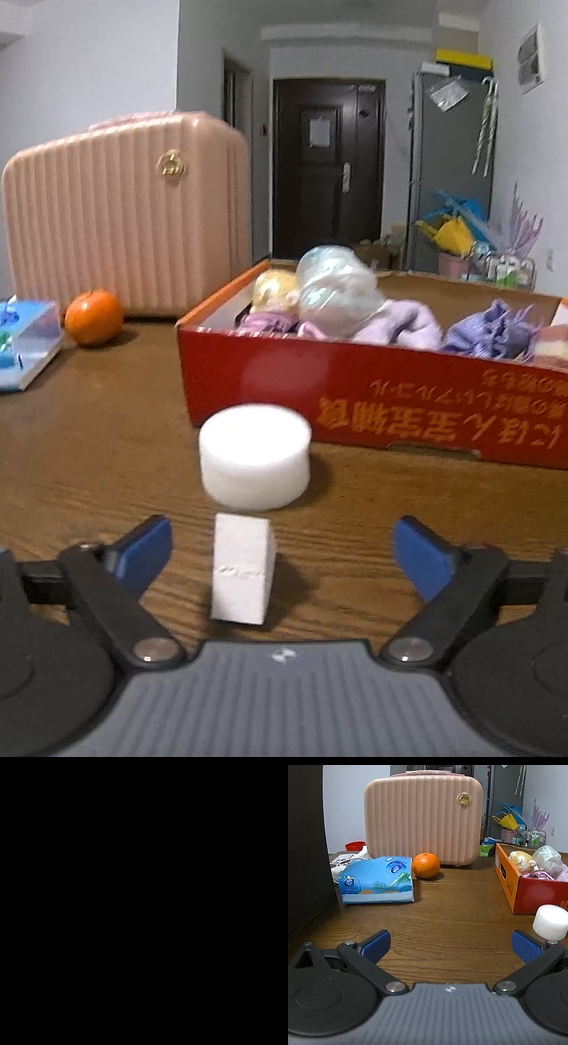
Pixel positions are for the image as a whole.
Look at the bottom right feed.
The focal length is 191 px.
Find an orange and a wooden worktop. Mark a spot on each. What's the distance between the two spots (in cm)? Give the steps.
Orange: at (425, 865), depth ≈ 40.2 cm
Wooden worktop: at (453, 907), depth ≈ 32.5 cm
Difference in the image plane ≈ 9.9 cm
Depth difference = 40.2 - 32.5 = 7.7 cm
Straight-line distance = sqrt(difference in the image plane^2 + depth difference^2) = sqrt(9.9^2 + 7.7^2) = 12.5 cm
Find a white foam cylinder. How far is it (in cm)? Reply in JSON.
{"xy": [552, 922], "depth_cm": 23.9}
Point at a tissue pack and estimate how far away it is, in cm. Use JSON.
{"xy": [377, 879], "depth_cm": 30.1}
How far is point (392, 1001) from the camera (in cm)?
5.0
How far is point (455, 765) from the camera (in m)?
3.93
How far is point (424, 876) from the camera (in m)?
0.41
